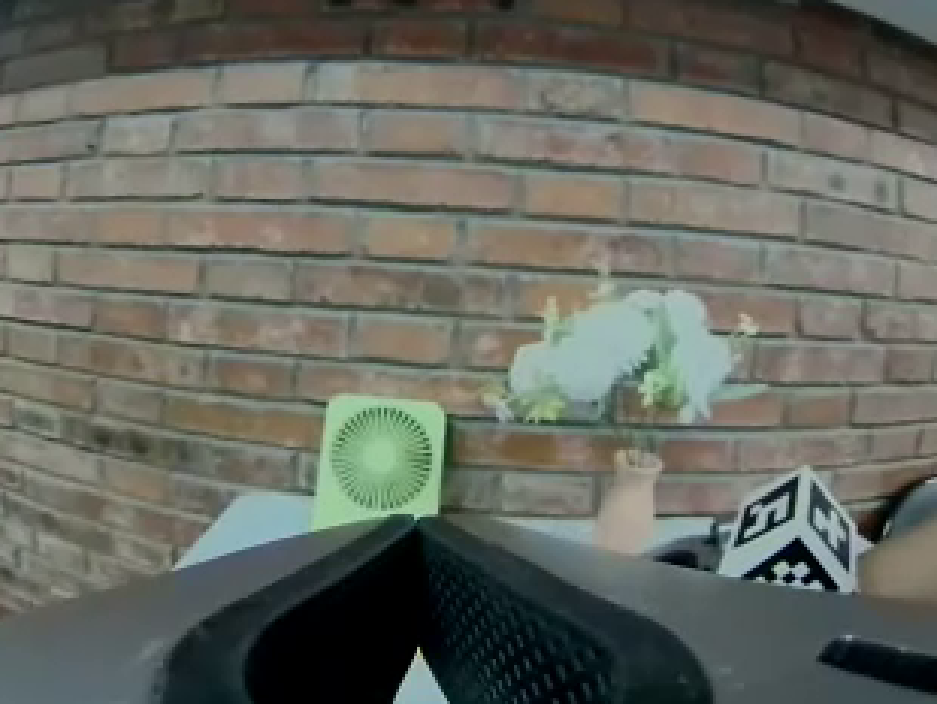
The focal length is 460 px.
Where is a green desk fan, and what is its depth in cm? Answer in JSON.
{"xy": [382, 454], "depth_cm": 47.7}
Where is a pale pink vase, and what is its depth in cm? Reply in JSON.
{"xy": [624, 524], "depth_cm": 39.2}
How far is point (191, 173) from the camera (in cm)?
52.3
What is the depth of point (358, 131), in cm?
50.2
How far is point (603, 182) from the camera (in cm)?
48.0
